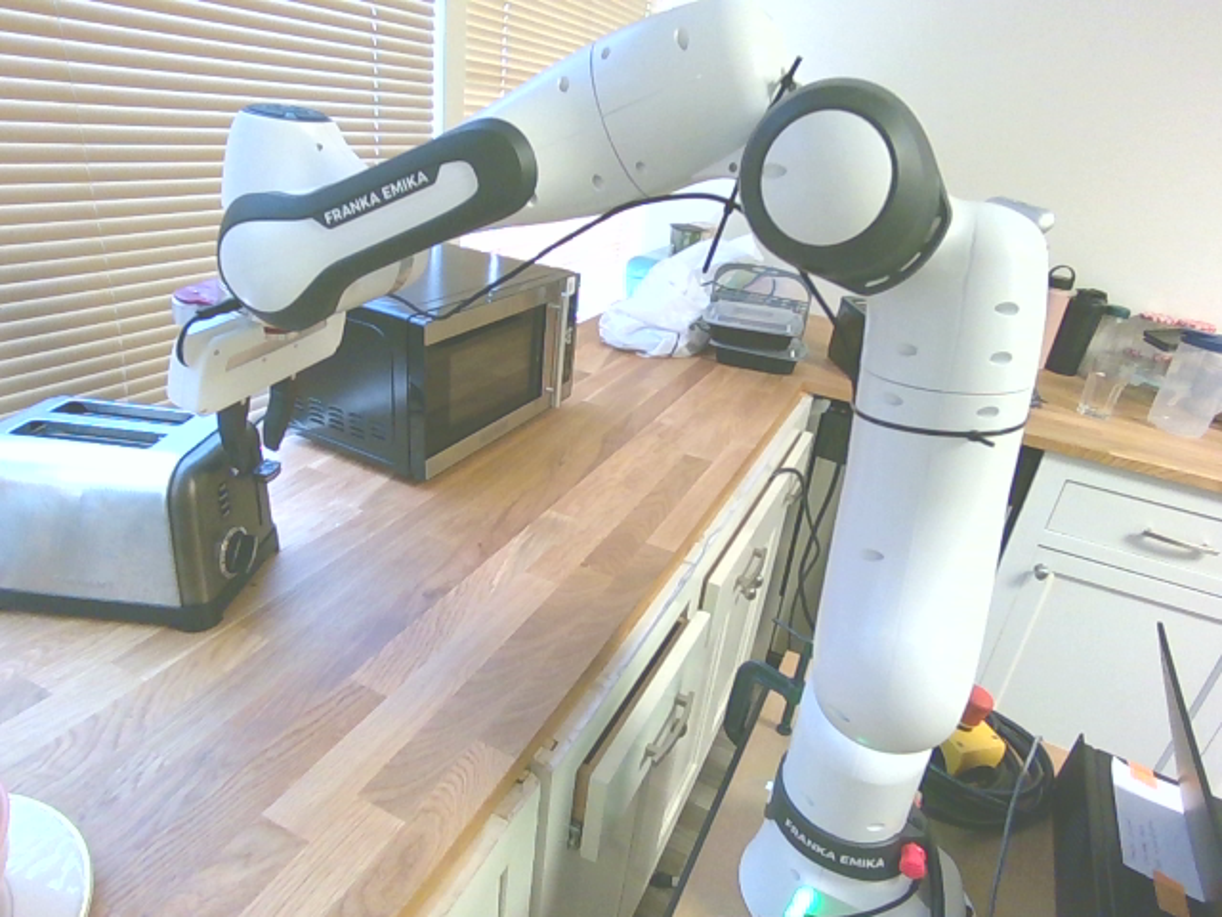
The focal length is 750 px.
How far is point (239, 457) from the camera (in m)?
0.751
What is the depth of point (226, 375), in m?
0.663
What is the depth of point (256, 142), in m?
0.590
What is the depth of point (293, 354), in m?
0.743
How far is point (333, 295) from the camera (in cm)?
53.9
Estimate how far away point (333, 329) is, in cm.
79.1
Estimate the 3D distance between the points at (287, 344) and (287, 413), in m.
0.096
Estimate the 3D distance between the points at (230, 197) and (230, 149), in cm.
3.7
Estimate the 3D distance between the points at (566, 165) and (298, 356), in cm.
39.6
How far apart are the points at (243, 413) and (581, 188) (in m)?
0.422
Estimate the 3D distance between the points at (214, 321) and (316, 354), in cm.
14.4
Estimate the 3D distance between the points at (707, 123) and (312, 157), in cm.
33.0
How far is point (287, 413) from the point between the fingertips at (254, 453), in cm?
5.3
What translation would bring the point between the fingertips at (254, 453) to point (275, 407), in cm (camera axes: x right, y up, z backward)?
2.4, 4.8, 0.4
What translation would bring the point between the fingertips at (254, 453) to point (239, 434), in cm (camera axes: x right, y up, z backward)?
1.3, 1.8, 5.8
